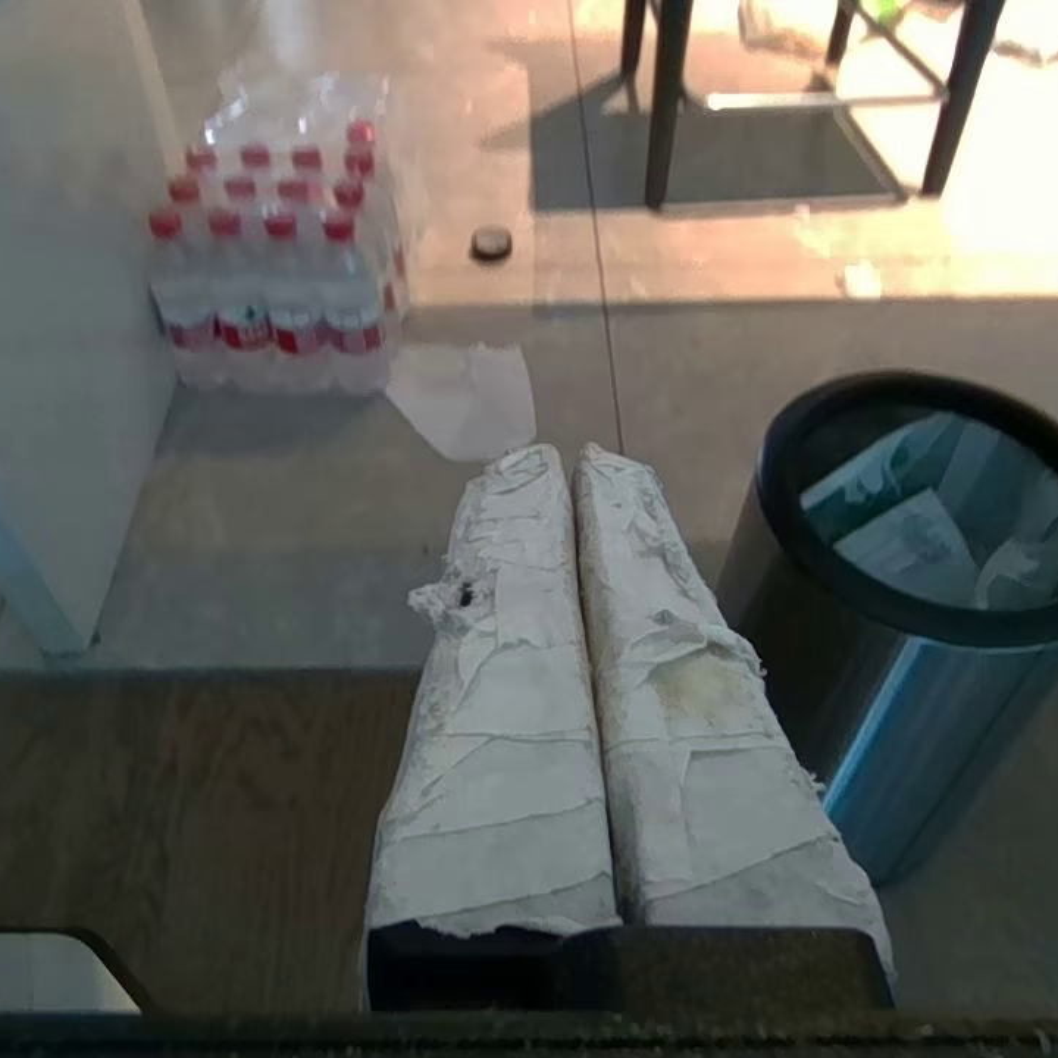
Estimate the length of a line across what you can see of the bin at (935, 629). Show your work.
Real span ≈ 20.6 cm
Opposite edges: (754, 492), (1036, 706)
Span in the image = √((1036 - 754)² + (706 - 492)²) = 354 px
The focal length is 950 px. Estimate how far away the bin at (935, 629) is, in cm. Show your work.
Distance = focal length × real span / span in the image = 950 × 20.6 / 354 = 55.3 cm
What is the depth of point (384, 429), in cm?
109.4
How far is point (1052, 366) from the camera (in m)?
1.126
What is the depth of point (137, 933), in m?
0.736
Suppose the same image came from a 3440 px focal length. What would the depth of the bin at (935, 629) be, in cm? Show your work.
Distance = focal length × real span / span in the image = 3440 × 20.6 / 354 = 200.2 cm
